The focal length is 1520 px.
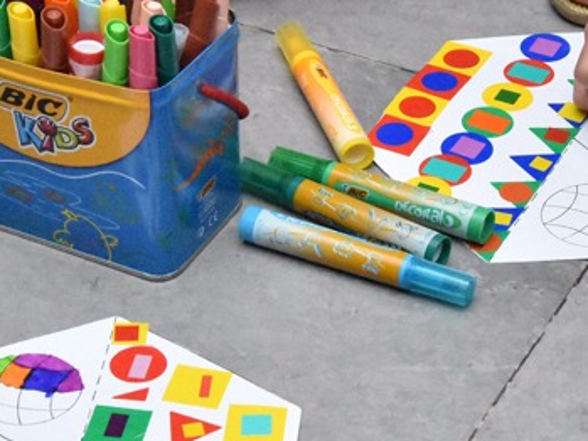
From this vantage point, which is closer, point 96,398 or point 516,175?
point 96,398

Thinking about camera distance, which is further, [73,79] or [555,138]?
[555,138]

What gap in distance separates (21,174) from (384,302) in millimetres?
265

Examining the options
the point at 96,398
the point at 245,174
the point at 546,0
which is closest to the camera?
the point at 96,398

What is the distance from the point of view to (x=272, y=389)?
3.20 feet

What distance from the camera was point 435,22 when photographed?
1314mm

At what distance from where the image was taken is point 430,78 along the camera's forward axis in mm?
1243

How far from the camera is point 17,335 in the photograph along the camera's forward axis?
3.32ft

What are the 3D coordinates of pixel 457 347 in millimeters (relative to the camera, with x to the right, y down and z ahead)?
(109, 85, 1012)

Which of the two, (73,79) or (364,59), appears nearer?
(73,79)

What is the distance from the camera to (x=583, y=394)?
0.98 meters

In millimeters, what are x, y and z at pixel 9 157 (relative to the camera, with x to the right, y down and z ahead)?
(-194, -43, 1040)

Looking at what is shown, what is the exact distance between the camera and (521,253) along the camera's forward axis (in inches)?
42.6

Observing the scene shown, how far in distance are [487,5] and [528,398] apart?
0.47 meters

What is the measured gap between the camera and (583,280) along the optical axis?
1.06 m

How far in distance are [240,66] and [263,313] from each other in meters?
0.29

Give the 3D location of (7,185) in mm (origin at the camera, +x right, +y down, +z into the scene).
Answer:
(-199, -24, 1063)

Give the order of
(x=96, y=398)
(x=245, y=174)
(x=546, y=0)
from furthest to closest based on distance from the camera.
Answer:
(x=546, y=0)
(x=245, y=174)
(x=96, y=398)

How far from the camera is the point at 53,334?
1011 millimetres

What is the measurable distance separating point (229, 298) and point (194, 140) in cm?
11

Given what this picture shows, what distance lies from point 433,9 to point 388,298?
37 cm

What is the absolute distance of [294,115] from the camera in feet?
3.96

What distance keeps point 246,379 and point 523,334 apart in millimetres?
191
